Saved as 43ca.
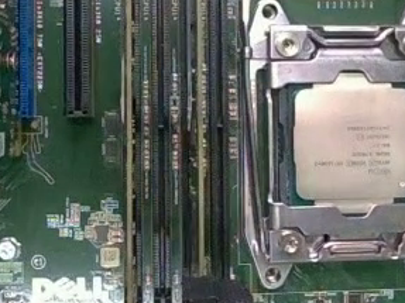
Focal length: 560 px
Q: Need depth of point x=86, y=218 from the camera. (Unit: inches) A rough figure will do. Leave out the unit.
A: 8
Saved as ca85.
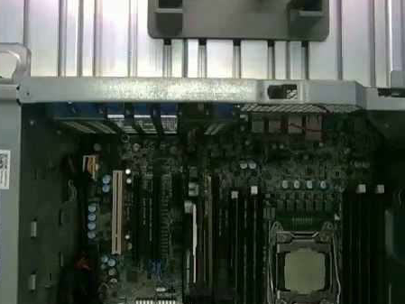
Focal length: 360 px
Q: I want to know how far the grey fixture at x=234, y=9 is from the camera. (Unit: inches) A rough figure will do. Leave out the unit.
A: 16
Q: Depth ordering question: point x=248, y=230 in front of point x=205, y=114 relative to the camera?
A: No.
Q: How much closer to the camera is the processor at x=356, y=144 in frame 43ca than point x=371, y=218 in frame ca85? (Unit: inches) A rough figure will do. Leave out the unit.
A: 8
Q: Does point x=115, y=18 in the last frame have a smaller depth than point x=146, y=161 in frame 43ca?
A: No.
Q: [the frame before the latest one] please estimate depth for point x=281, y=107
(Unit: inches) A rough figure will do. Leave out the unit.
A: 8
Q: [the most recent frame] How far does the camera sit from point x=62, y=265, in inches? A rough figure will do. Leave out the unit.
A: 12
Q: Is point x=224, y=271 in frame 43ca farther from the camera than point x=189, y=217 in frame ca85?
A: No.
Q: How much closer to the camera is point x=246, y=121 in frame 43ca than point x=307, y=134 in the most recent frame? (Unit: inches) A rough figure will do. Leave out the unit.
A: 7
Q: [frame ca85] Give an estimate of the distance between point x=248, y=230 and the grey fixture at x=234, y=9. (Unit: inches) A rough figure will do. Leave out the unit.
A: 10
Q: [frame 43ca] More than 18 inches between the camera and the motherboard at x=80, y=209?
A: No.
